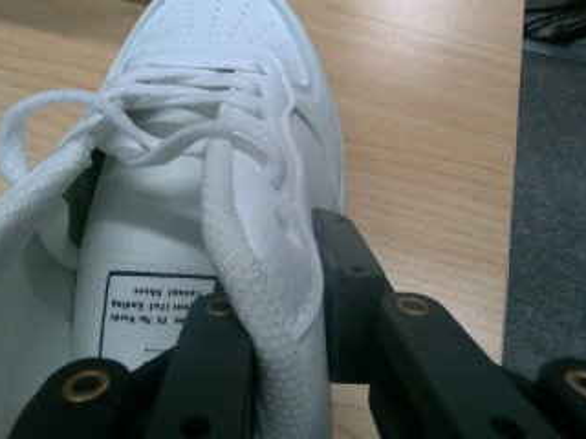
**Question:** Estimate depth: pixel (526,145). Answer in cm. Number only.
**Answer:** 103.7

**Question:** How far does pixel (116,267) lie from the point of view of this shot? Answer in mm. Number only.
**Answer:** 94

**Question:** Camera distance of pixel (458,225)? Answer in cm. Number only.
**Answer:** 19.0

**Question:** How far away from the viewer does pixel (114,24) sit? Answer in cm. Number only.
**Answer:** 24.0

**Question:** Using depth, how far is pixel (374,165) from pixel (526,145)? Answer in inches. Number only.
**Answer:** 39.6

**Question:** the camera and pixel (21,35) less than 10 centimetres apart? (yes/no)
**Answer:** no

